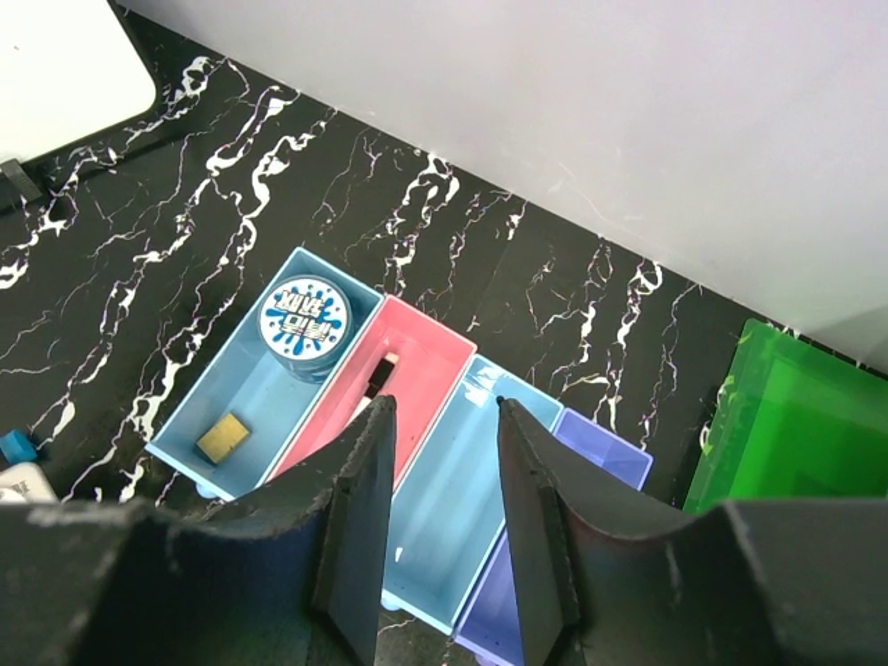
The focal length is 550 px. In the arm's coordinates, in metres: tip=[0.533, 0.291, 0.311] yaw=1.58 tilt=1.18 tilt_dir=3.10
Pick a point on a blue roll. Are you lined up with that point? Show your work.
Blue roll: at (305, 315)
Going straight down, the gripper lands at: (398, 475)
Offset right in the image: about -0.069 m
Offset up in the image: about 0.102 m
Image right, in the arm's axes = (cos(yaw), sin(yaw)) = (cos(1.58), sin(1.58)) = (-0.009, 1.000)
Image up, in the arm's axes = (-sin(yaw), cos(yaw)) = (-1.000, -0.009)
Move = offset right * image right + offset up * image up = -0.069 * (-0.009, 1.000) + 0.102 * (-1.000, -0.009) = (-0.101, -0.070) m
Target = tip + move = (0.533, 0.291) + (-0.101, -0.070) = (0.432, 0.221) m
Length of the move = sqrt((-0.101)^2 + (-0.070)^2) = 0.123 m
Lined up (within 0.02 m)? 0.123 >= 0.02, so no
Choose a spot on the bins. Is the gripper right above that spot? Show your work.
Bins: at (437, 500)
Going straight down, the gripper lands at: (398, 475)
Offset right in the image: about 0.031 m
Offset up in the image: about -0.018 m
Image right, in the arm's axes = (cos(yaw), sin(yaw)) = (cos(1.58), sin(1.58)) = (-0.009, 1.000)
Image up, in the arm's axes = (-sin(yaw), cos(yaw)) = (-1.000, -0.009)
Move = offset right * image right + offset up * image up = 0.031 * (-0.009, 1.000) + (-0.018) * (-1.000, -0.009) = (0.018, 0.031) m
Target = tip + move = (0.533, 0.291) + (0.018, 0.031) = (0.551, 0.322) m
Length of the move = sqrt(0.018^2 + 0.031^2) = 0.036 m
Lined up (within 0.02 m)? 0.036 >= 0.02, so no
